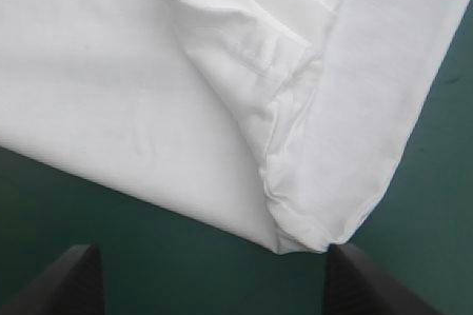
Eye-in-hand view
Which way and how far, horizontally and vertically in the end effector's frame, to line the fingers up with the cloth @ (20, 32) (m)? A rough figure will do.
0.11 m left and 0.03 m up
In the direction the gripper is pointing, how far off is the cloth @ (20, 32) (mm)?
211 mm
